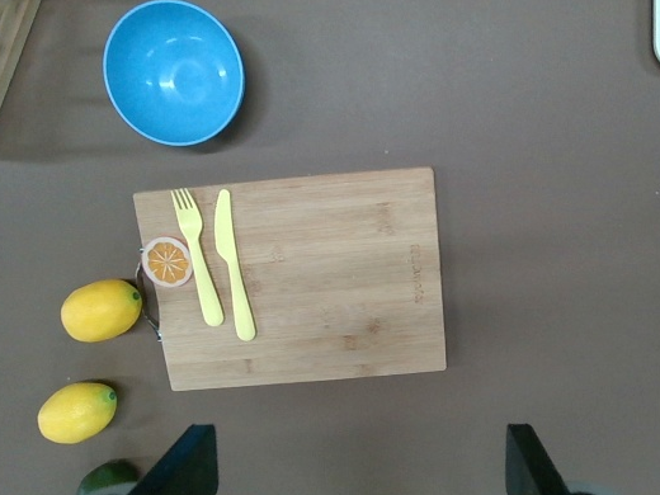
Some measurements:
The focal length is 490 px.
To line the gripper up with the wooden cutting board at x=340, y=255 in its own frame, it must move 2 centimetres up.
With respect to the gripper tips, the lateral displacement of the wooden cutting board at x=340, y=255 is 5 centimetres left.
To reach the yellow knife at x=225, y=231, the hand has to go left.
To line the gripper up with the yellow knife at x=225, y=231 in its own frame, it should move 18 centimetres left and 5 centimetres up.
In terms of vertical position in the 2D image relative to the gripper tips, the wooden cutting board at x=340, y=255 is further up.
